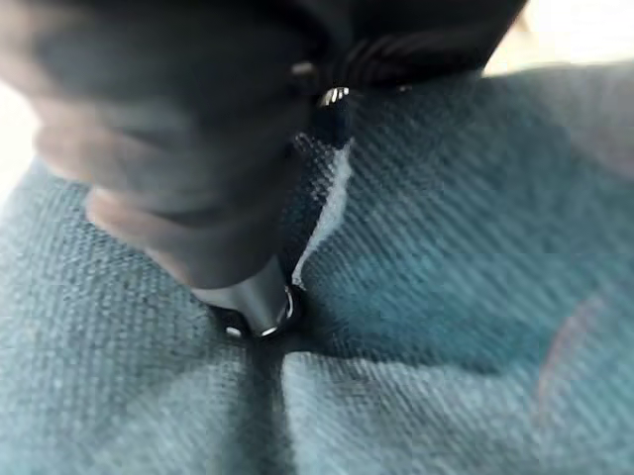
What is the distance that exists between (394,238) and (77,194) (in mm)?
89

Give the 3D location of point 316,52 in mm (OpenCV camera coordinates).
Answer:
(3, -42, 65)

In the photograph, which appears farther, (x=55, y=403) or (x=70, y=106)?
(x=55, y=403)

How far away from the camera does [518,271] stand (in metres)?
0.070

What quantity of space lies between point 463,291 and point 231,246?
2.39 inches

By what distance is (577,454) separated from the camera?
6.3 centimetres

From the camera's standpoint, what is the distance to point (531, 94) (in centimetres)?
6.5

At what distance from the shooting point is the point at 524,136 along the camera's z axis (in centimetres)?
6.7

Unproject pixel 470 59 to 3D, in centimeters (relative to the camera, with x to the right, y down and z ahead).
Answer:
(3.3, -3.9, 6.3)

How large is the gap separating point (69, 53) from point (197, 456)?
3.50 inches

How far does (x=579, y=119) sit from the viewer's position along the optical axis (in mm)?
62

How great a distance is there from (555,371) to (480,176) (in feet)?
0.150

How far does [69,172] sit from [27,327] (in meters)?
0.045

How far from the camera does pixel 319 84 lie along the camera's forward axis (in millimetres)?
67

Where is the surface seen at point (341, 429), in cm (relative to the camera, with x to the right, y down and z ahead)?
(1.0, 4.5, 8.0)

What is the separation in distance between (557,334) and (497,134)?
0.150ft

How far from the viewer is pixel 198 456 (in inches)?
3.11

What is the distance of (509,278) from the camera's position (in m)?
0.070

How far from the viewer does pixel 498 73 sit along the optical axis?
0.220ft

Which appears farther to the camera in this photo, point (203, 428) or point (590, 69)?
point (203, 428)

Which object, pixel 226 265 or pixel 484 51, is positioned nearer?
pixel 484 51
